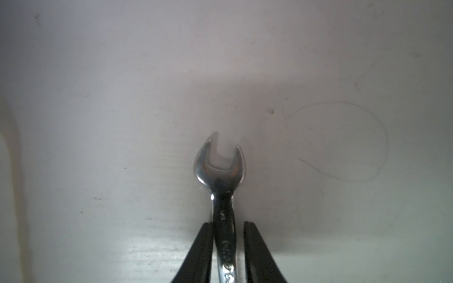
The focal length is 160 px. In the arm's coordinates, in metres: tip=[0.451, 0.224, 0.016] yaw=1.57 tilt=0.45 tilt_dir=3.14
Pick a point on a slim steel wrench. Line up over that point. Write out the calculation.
Slim steel wrench: at (222, 171)
Where the gripper would land: (226, 231)
Gap right in the picture ≈ -0.003 m
Gap up in the picture ≈ 0.034 m
Picture right, in the arm's axes = (cos(yaw), sin(yaw)) = (cos(1.57), sin(1.57)) = (0.001, 1.000)
Picture up, in the arm's axes = (-sin(yaw), cos(yaw)) = (-1.000, 0.001)
Move = gap right * picture right + gap up * picture up = -0.003 * (0.001, 1.000) + 0.034 * (-1.000, 0.001) = (-0.034, -0.003) m
Target = tip + move = (0.451, 0.224) + (-0.034, -0.003) = (0.417, 0.221) m
Distance to move = sqrt((-0.034)^2 + (-0.003)^2) = 0.034 m
Lined up before the move (within 0.02 m)? 0.034 >= 0.02, so no
